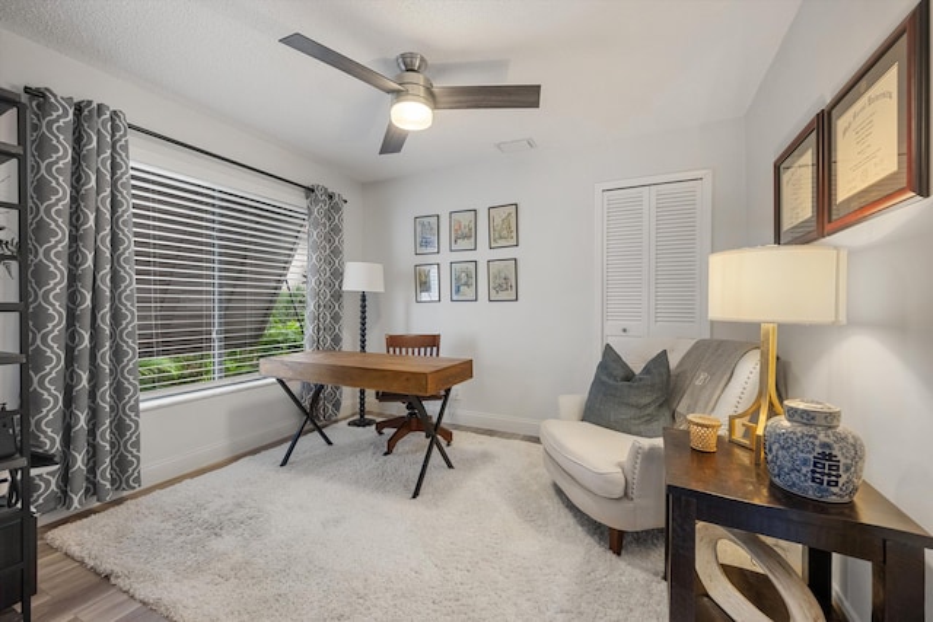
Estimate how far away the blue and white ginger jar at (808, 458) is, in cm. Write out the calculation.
Edge pixels: (815, 401), (816, 501)
Actual size ≈ 25.0 cm
Size in the image = √((816 − 815)² + (501 − 401)²) = 100 px
Focal length ≈ 400 px
Depth = focal length × actual size / size in the image = 400 × 25.0 / 100 = 100.0 cm
